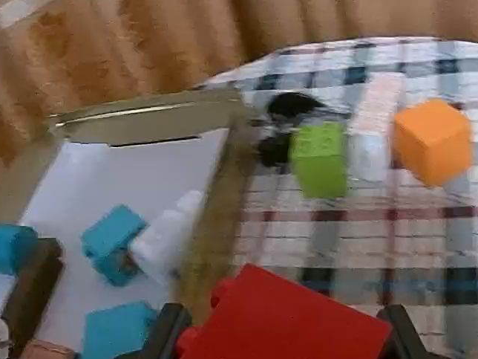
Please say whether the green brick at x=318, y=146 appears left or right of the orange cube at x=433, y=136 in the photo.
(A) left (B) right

A

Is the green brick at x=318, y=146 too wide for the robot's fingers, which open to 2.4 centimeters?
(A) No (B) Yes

B

